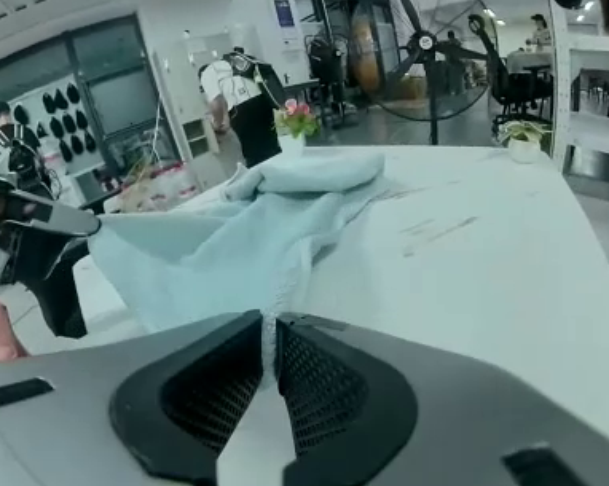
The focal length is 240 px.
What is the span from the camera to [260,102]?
1.731 m

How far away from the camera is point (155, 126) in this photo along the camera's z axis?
97.78 inches

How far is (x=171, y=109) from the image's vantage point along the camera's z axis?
223.1 centimetres

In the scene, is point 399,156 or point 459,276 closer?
point 459,276

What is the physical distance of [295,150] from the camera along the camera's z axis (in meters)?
0.637

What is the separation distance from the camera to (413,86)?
1.085m

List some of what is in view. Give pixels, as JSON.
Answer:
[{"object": "towel", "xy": [236, 230]}]

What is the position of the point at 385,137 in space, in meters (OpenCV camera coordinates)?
(0.874, -1.073, 2.343)

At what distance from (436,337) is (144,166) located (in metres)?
3.247

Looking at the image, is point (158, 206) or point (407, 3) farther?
point (158, 206)

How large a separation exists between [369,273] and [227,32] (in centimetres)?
314.5

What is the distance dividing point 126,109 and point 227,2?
2.004m

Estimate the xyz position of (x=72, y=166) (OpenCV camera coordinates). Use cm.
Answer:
(-285.4, -82.6, 206.5)

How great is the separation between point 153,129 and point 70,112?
3.622ft

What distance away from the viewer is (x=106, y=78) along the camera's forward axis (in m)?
1.903

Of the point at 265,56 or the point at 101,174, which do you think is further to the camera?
the point at 265,56

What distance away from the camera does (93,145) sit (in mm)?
2136

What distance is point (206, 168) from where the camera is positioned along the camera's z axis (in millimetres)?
2545
